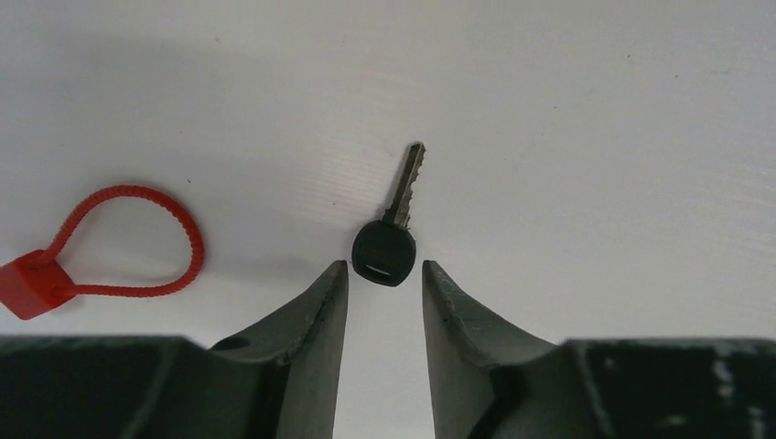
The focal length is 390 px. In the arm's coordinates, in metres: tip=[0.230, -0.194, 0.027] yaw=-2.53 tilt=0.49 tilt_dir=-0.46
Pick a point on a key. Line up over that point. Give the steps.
Key: at (383, 244)
Where the gripper would land: (392, 249)
Gap right in the image: about -0.004 m
Gap up in the image: about 0.001 m
Image right, in the arm's axes = (cos(yaw), sin(yaw)) = (cos(-2.53), sin(-2.53)) = (-0.819, -0.574)
Image up, in the arm's axes = (-sin(yaw), cos(yaw)) = (0.574, -0.819)
Move = gap right * image right + gap up * image up = -0.004 * (-0.819, -0.574) + 0.001 * (0.574, -0.819) = (0.004, 0.001) m
Target = tip + move = (0.230, -0.194) + (0.004, 0.001) = (0.234, -0.193) m
Length of the move = sqrt(0.004^2 + 0.001^2) = 0.004 m
Already lined up (within 0.02 m)? 0.004 < 0.02, so yes
